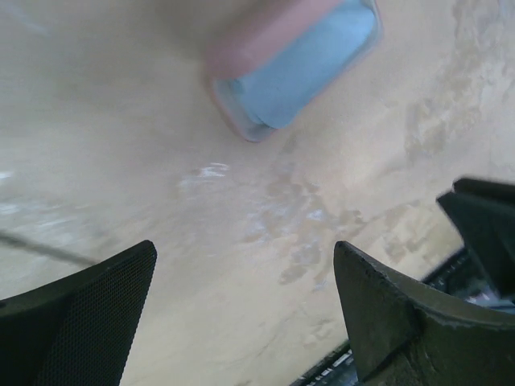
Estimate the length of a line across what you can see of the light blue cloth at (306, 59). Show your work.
Real span ≈ 4.8 cm
Opposite edges: (294, 41), (325, 85)
Apparent span = √((325 - 294)² + (85 - 41)²) = 54 px
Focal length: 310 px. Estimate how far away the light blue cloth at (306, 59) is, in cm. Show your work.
Depth = focal length · real span / apparent span = 310 · 4.8 / 54 = 27.6 cm
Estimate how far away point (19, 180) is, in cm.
20.5
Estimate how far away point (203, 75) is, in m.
0.235
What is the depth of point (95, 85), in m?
0.206
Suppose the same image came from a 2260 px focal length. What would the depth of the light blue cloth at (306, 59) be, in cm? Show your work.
Depth = focal length · real span / apparent span = 2260 · 4.8 / 54 = 200.9 cm
